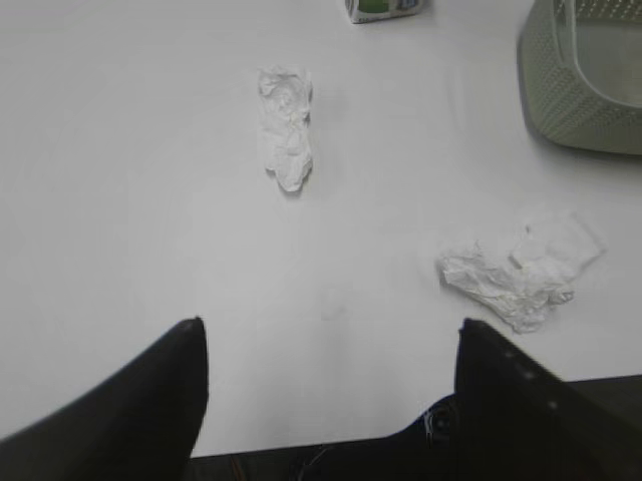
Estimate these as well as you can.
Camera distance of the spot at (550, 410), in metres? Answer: Roughly 0.079 m from the viewpoint.
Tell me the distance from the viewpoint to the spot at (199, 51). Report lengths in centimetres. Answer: 41.9 cm, roughly.
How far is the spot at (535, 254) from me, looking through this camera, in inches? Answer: Roughly 15.5 in.
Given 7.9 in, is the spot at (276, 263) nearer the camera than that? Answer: no
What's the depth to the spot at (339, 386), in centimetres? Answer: Approximately 35.6 cm.
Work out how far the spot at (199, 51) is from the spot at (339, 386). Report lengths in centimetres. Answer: Roughly 29.4 cm in a straight line.
